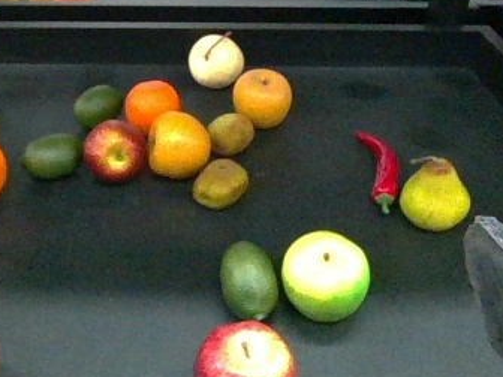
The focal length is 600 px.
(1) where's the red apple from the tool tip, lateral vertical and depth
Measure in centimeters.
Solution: Right: 5.2cm, down: 35.3cm, forward: 22.5cm
